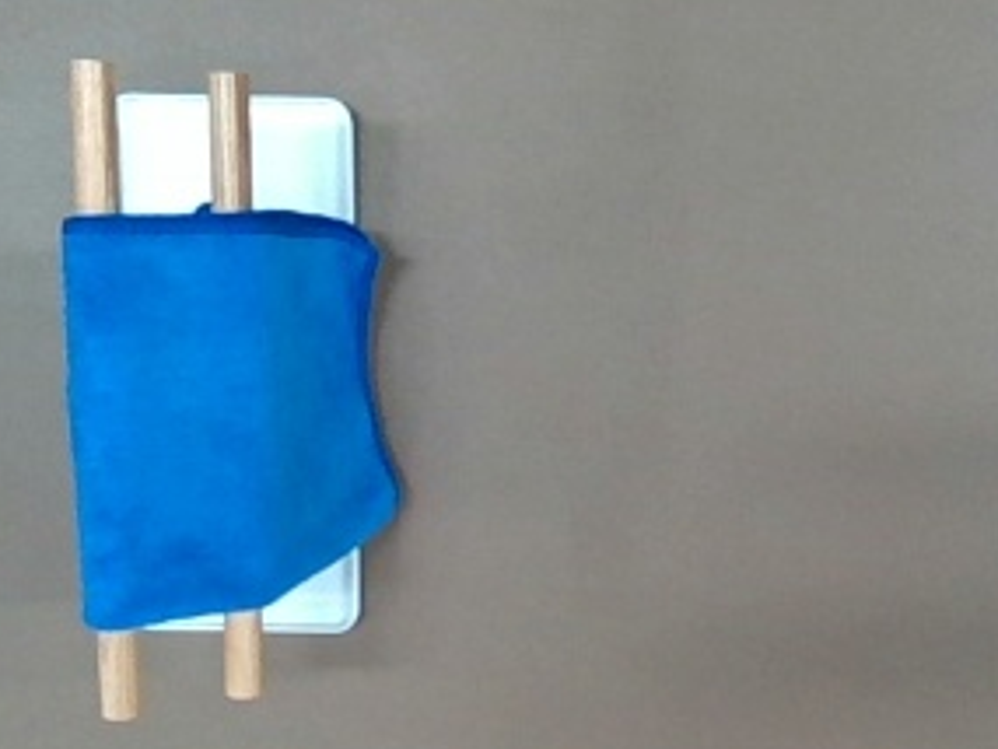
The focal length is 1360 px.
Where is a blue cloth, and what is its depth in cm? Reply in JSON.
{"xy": [232, 467], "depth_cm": 51.7}
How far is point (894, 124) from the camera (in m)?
0.614
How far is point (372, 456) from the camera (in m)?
0.614
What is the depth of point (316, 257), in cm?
55.1
